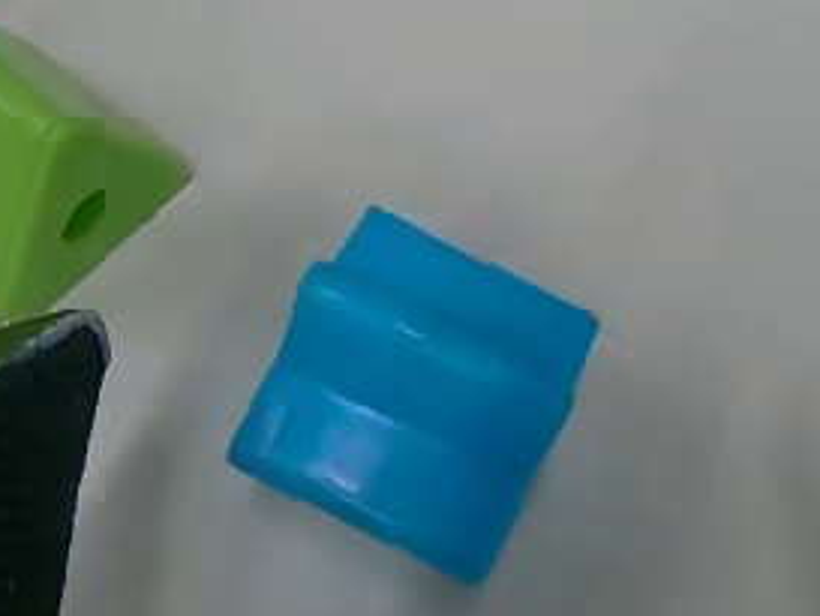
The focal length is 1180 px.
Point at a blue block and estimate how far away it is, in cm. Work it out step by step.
Pixel: (410, 410)
Edge pixels: (348, 521), (477, 263)
Span in pixels = √((477 − 348)² + (521 − 263)²) = 288 px
Physical span ≈ 3.0 cm
Distance from the camera = focal length × physical span ÷ span in pixels = 1180 × 3.0 ÷ 288 = 12.3 cm
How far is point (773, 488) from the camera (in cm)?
13.4
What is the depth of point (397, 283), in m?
0.12
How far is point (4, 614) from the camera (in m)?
0.08
